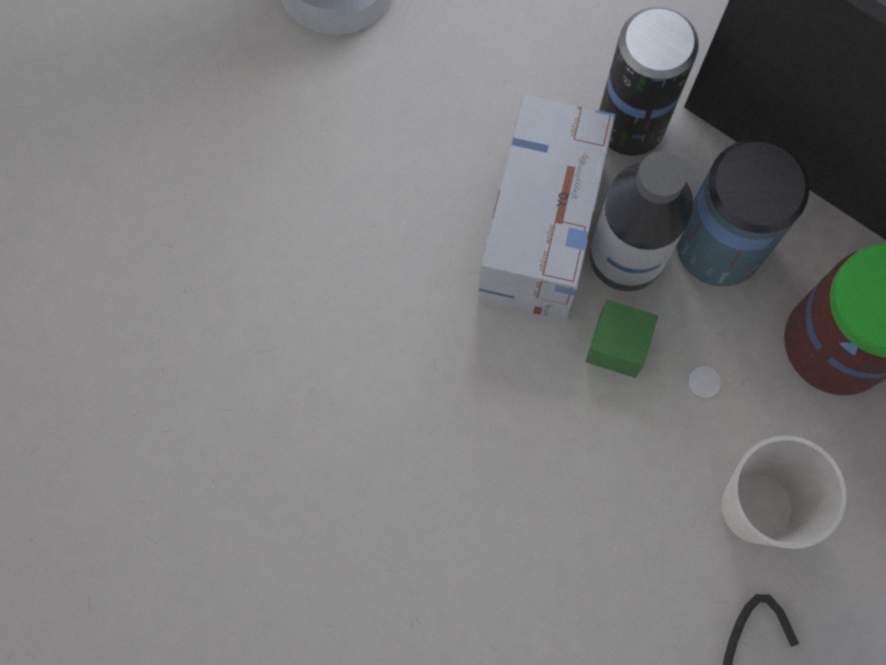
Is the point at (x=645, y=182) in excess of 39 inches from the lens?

Nope.

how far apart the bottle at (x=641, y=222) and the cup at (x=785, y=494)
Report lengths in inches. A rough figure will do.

9 inches.

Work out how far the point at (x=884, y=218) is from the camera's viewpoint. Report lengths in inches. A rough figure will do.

34 inches.

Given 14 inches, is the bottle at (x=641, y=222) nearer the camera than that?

Nope.

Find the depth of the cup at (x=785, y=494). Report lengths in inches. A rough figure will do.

33 inches.

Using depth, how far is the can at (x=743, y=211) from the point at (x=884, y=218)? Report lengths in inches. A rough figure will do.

6 inches.

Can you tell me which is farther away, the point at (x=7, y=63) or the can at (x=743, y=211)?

The point at (x=7, y=63).

